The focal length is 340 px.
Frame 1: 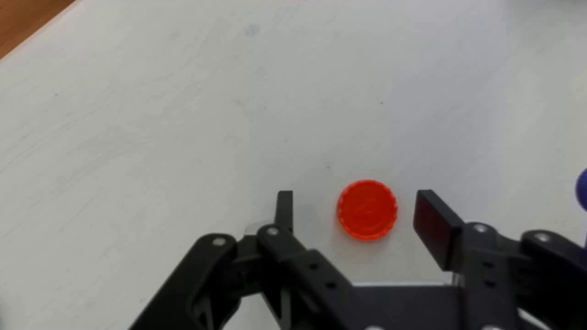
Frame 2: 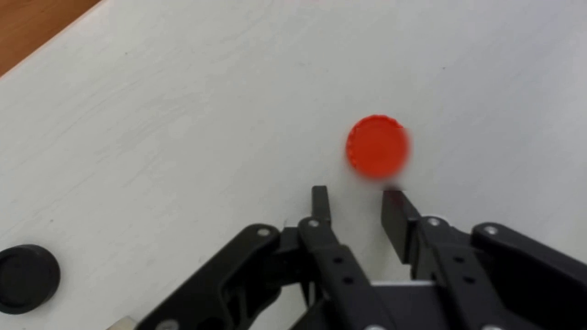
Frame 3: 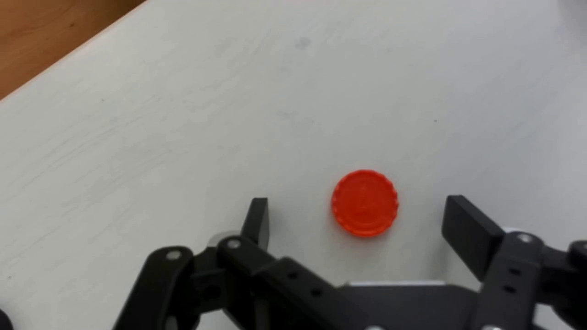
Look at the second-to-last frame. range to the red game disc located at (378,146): 171 mm
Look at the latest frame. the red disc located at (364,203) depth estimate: 162 mm
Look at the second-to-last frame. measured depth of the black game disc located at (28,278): 158 mm
